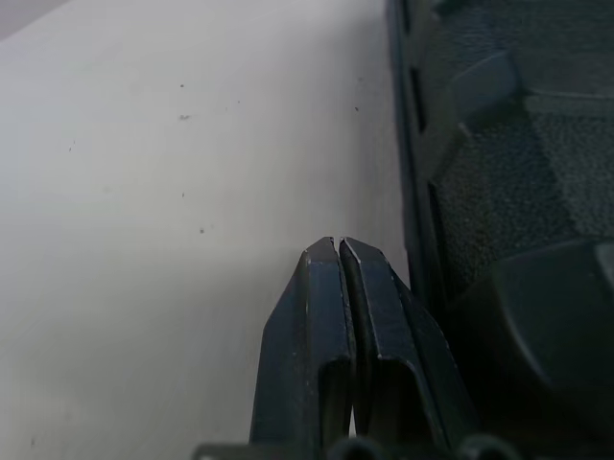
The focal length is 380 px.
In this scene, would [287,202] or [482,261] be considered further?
[287,202]

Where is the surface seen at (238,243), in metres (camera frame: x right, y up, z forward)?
(-0.020, -0.004, 0.113)

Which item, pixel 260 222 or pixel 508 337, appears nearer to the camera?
pixel 508 337

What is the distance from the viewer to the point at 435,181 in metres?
0.092

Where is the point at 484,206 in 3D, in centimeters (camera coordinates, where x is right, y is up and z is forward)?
(3.5, 0.5, 7.4)

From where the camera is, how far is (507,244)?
0.068 metres

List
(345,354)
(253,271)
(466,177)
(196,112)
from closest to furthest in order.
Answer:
1. (345,354)
2. (466,177)
3. (253,271)
4. (196,112)

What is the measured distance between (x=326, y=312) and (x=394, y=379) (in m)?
0.015

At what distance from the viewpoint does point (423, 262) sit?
0.092 meters

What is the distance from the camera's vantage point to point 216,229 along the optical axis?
123 mm

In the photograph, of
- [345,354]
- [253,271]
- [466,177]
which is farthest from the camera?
[253,271]

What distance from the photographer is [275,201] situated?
0.120 m

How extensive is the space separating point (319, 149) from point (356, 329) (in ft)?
0.274

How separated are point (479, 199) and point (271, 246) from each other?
5.6 cm

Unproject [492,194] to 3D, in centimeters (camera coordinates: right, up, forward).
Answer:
(3.6, 0.7, 7.3)

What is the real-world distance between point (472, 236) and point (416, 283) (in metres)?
0.022

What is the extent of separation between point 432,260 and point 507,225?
2.1 cm

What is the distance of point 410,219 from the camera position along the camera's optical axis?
10.3 cm

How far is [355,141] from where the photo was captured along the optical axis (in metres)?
0.137

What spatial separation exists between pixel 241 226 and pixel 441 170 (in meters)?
0.060

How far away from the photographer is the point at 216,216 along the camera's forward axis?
12.4 cm

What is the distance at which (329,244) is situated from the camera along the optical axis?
84mm

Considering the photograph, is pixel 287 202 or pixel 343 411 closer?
pixel 343 411
